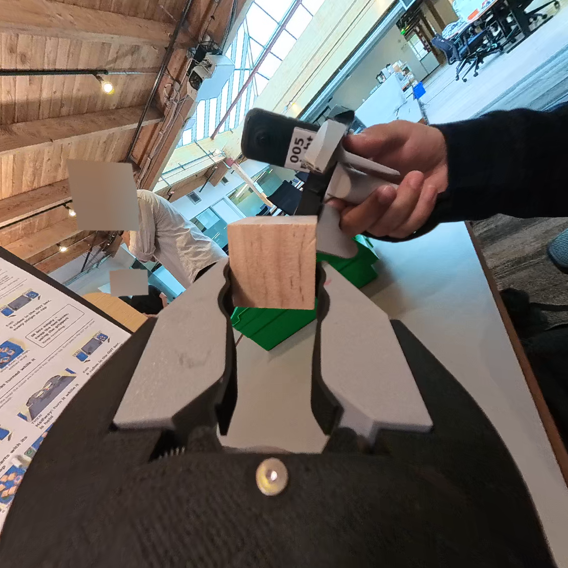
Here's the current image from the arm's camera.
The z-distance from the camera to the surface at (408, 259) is 0.43 meters.
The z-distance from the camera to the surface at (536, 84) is 2.69 meters.
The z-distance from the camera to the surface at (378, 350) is 0.08 meters.
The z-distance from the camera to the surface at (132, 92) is 3.97 meters.
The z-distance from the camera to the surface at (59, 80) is 2.91 meters.
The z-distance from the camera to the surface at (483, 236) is 1.59 meters.
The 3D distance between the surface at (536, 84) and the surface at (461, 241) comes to 3.67 meters.
